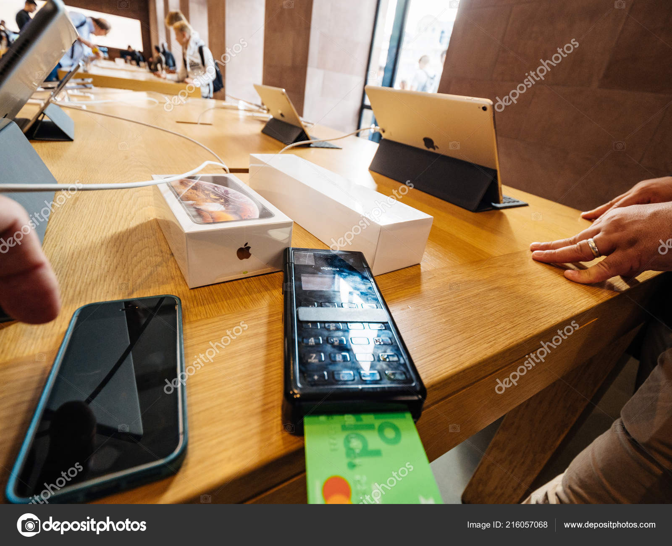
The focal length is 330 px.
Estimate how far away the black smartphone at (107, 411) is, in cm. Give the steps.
Edge pixels: (93, 302), (93, 500)
True size across the view ≈ 13.1 cm
Size in pixels = 500 − 302 = 198 px
Depth = focal length × true size / size in pixels = 330 × 13.1 / 198 = 21.8 cm
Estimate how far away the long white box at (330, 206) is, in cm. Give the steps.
Edge pixels: (249, 175), (423, 253)
True size across the view ≈ 27.8 cm
Size in pixels = √((423 − 249)² + (253 − 175)²) = 191 px
Depth = focal length × true size / size in pixels = 330 × 27.8 / 191 = 48.0 cm
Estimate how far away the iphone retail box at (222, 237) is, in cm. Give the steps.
Edge pixels: (157, 220), (292, 221)
True size across the view ≈ 16.0 cm
Size in pixels = √((292 − 157)² + (221 − 220)²) = 135 px
Depth = focal length × true size / size in pixels = 330 × 16.0 / 135 = 39.1 cm
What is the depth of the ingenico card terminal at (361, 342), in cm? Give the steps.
Edge pixels: (303, 247), (303, 435)
True size across the view ≈ 15.6 cm
Size in pixels = 435 − 247 = 188 px
Depth = focal length × true size / size in pixels = 330 × 15.6 / 188 = 27.4 cm
